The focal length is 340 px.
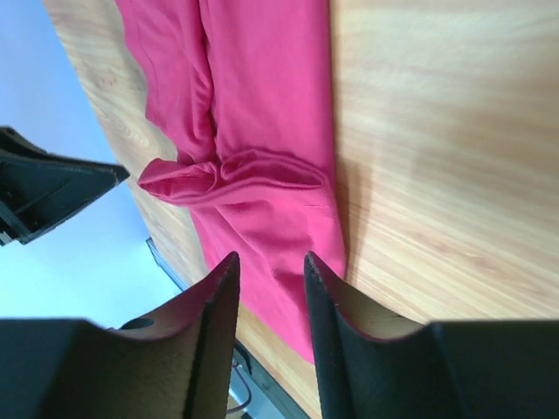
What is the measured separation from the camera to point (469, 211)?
13.5cm

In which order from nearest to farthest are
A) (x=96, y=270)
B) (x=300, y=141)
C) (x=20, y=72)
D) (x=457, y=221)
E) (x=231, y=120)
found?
(x=457, y=221) → (x=300, y=141) → (x=231, y=120) → (x=20, y=72) → (x=96, y=270)

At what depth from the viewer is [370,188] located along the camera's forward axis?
170mm

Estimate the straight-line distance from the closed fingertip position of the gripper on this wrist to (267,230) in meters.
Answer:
0.093

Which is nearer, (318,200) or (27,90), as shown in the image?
(318,200)

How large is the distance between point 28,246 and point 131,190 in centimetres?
22.2

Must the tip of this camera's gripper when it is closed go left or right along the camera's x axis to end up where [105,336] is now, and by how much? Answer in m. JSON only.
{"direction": "left", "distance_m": 0.018}

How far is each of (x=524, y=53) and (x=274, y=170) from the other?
132 mm

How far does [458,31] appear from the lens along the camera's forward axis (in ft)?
0.347

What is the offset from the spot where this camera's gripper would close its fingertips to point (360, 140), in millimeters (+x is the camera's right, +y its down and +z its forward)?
(41, -52, 10)

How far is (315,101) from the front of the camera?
15.9 cm

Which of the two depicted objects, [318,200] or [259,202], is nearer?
[318,200]

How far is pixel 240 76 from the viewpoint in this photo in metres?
0.192

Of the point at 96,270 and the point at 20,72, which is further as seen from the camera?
the point at 96,270

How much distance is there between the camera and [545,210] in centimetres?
11.3

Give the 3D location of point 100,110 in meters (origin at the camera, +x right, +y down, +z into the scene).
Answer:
(-0.276, -0.154, 0.530)

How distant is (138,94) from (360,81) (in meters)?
0.293

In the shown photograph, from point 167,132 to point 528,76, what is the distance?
0.238 m

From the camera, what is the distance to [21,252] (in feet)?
2.129

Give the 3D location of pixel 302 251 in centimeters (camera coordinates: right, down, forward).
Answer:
(1.8, 2.9, 22.3)

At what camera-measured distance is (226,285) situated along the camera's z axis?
103 millimetres

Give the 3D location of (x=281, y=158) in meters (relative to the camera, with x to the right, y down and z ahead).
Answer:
(0.004, -0.029, 0.201)

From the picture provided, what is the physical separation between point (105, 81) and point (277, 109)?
1.160ft

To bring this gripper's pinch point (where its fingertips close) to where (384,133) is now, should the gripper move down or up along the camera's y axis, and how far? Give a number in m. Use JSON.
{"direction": "up", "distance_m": 0.053}

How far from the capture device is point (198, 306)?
0.083m

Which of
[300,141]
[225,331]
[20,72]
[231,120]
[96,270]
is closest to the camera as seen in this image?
[225,331]

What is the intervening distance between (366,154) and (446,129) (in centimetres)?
4.2
